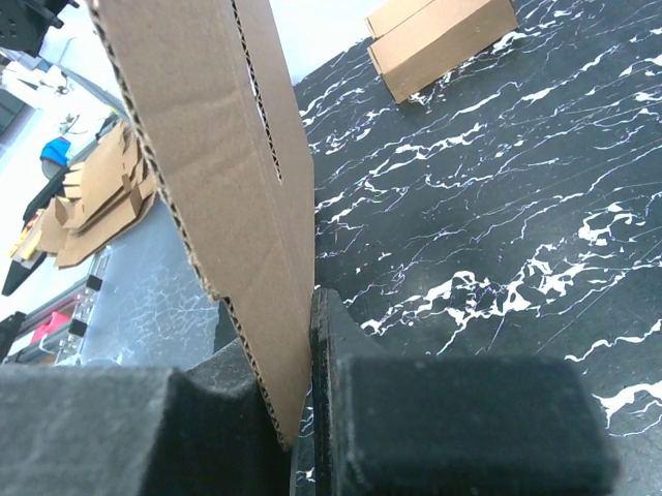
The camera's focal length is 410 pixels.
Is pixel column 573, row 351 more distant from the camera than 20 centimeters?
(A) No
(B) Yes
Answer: (B)
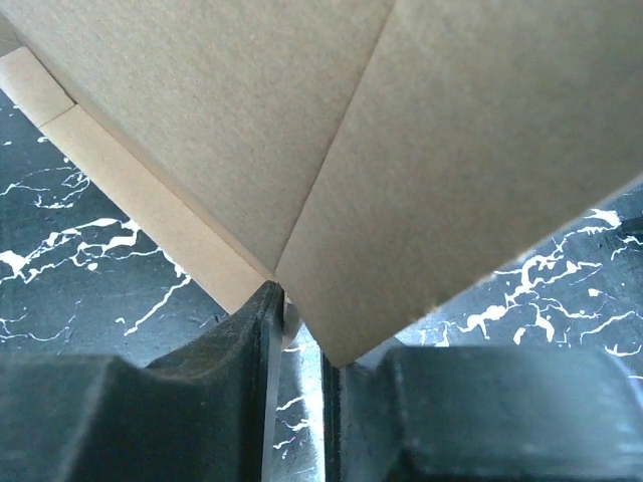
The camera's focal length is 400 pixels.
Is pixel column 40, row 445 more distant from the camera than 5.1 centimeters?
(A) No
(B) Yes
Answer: (A)
